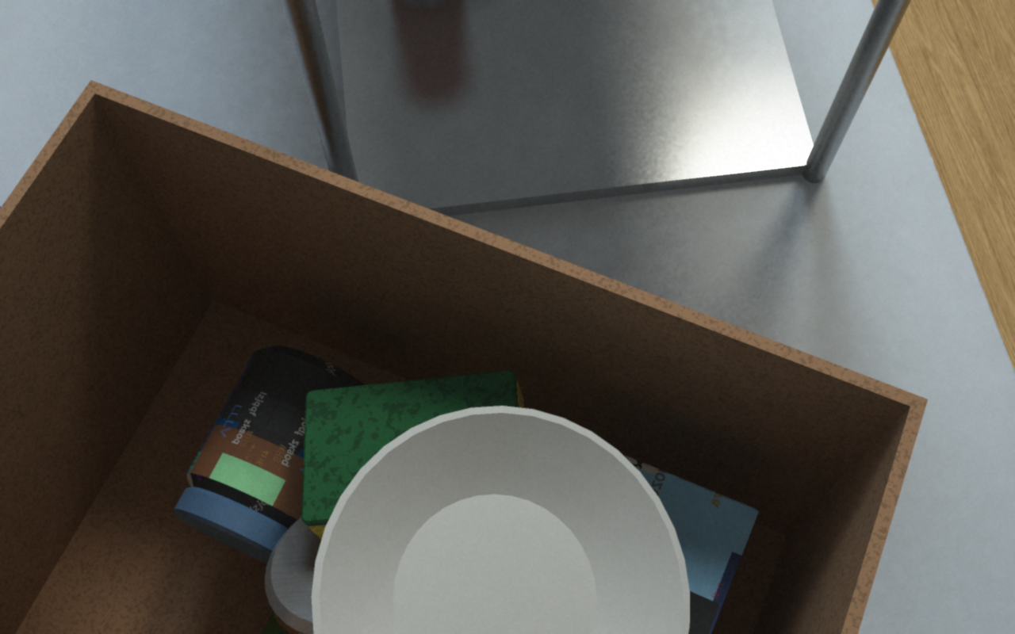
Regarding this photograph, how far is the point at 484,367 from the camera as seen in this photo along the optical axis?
0.599m

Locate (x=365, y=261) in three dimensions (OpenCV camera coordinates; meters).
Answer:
(-0.068, -0.027, 0.538)

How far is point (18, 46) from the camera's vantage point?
0.779m

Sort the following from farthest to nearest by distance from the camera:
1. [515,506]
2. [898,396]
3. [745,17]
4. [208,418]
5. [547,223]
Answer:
[745,17] → [547,223] → [208,418] → [515,506] → [898,396]

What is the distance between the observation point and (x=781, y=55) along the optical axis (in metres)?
0.759

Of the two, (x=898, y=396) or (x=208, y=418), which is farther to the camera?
(x=208, y=418)

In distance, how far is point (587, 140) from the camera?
732mm

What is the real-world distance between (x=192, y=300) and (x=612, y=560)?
32.0cm

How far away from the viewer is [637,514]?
47.6cm

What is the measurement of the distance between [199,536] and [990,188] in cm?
131.7

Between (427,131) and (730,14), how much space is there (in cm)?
22.6

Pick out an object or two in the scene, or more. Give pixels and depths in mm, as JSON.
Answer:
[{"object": "jar", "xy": [258, 452], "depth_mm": 543}]

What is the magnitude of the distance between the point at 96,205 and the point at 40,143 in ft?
0.822

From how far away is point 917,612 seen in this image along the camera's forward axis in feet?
2.035

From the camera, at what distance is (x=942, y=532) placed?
0.639 meters

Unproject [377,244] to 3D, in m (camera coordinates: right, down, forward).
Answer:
(-0.060, -0.033, 0.515)

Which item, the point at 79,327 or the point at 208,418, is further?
the point at 208,418

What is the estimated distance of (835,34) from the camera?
78.1cm
